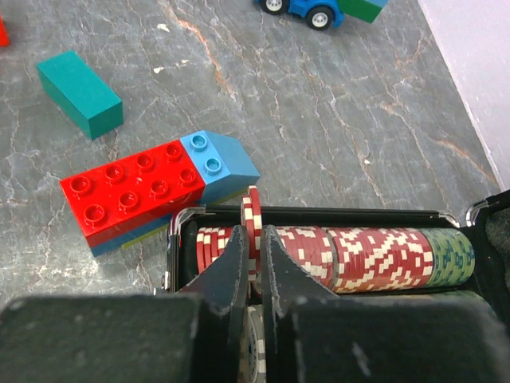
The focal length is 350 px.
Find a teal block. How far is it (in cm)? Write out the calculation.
Position in the image: (74, 87)
Opposite edges: (62, 110), (97, 76)
Apparent size = √((97 − 62)² + (110 − 76)²) = 49 px
Real size ≈ 3.2 cm
Depth = focal length × real size / apparent size = 350 × 3.2 / 49 = 22.9 cm
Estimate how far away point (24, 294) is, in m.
0.180
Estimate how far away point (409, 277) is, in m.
0.209
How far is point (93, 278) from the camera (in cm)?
19.3
